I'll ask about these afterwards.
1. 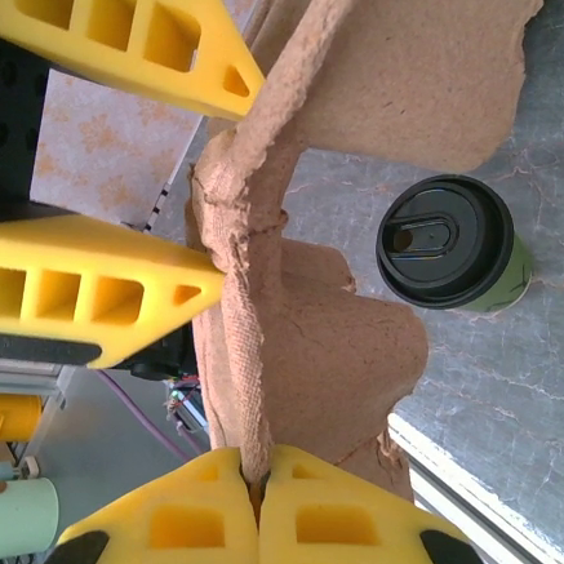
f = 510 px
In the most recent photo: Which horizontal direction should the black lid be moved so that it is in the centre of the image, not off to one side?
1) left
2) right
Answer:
1
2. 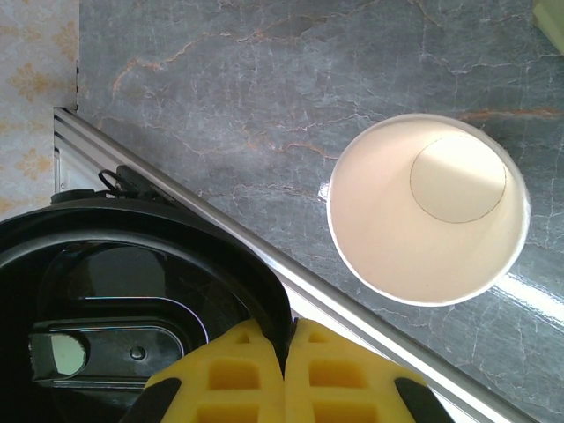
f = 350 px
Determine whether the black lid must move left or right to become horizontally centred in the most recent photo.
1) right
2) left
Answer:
1
